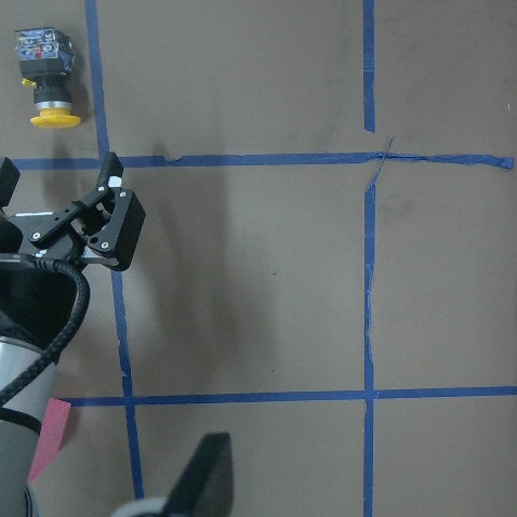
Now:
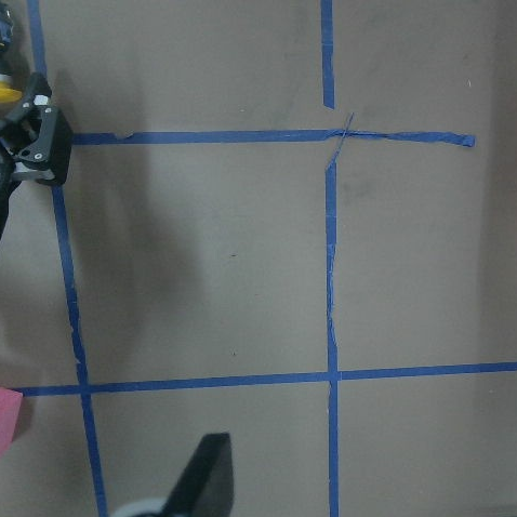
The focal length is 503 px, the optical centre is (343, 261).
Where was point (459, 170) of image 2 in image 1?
[497, 192]
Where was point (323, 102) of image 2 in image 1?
[364, 126]
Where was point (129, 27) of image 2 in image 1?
[181, 56]
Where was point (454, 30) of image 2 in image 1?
[494, 55]
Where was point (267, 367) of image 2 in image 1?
[305, 384]
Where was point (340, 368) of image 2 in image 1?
[376, 387]
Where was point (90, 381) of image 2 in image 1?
[134, 393]
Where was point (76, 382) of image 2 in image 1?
[121, 394]
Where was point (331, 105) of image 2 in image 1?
[372, 129]
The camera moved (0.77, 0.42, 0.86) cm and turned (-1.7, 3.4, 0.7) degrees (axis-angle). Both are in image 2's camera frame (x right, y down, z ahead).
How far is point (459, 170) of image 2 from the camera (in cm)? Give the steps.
In image 1: (497, 192)
Lens distortion: small
Corrected for the turn = (497, 192) rotated by (1.7, -3.4, -0.7) degrees = (465, 176)
Shift in x = 465 - 459 = 6 px, too small to triangulate
Estimated depth ≈ 47.0 cm
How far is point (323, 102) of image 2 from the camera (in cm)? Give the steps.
In image 1: (364, 126)
Lens distortion: small
Corrected for the turn = (364, 126) rotated by (1.7, -3.4, -0.7) degrees = (332, 110)
Shift in x = 332 - 323 = 9 px, too small to triangulate
Estimated depth ≈ 44.5 cm
